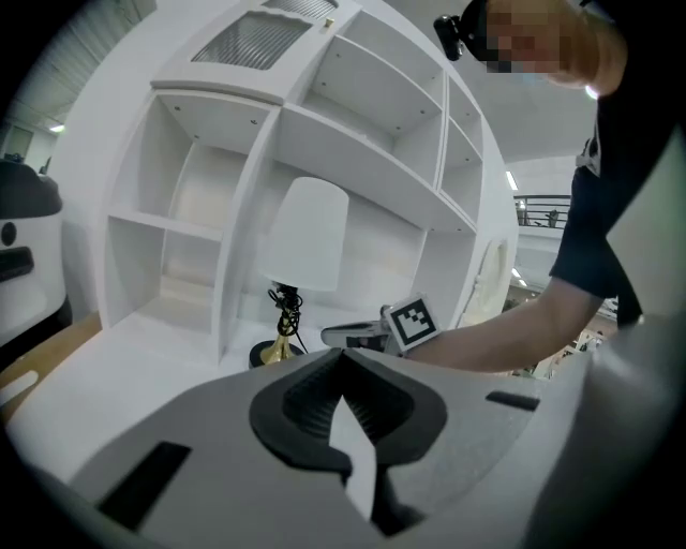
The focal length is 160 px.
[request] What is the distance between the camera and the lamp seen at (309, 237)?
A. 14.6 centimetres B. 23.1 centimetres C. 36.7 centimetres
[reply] B
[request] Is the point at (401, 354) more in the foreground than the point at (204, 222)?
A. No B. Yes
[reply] B
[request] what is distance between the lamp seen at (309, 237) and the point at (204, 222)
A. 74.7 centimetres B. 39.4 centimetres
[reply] B
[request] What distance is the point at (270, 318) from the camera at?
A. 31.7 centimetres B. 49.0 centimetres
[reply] B
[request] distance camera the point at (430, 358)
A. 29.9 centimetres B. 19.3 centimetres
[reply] B
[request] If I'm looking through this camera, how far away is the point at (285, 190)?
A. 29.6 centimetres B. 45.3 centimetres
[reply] B
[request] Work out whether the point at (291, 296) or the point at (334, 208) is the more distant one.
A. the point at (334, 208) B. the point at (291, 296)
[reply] B
